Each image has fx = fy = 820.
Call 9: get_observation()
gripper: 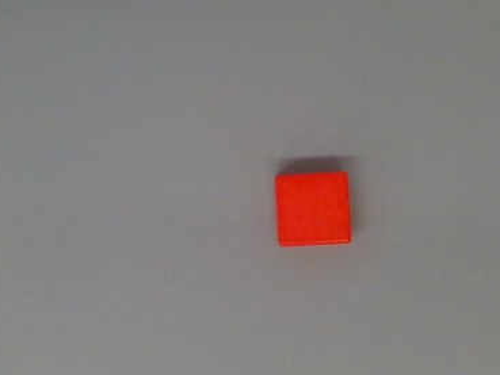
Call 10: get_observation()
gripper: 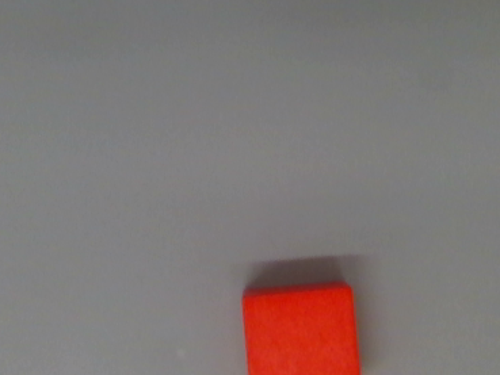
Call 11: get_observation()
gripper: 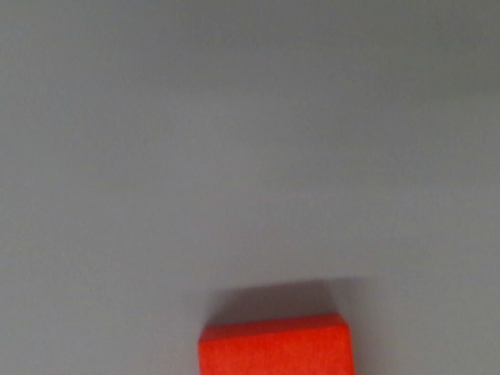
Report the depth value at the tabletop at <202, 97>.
Looks like 25.8 centimetres.
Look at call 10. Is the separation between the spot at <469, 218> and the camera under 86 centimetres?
Yes.
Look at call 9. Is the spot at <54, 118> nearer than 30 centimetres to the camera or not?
No.
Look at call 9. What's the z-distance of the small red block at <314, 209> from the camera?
Roughly 50.4 centimetres from the viewpoint.
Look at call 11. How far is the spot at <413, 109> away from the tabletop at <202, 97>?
Just about 6.6 centimetres.
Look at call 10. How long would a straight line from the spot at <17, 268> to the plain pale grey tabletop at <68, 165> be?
Close to 4.8 centimetres.
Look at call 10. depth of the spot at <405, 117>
35.1 centimetres, roughly.
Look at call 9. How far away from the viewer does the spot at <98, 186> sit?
The camera is 52.4 centimetres from the spot at <98, 186>.
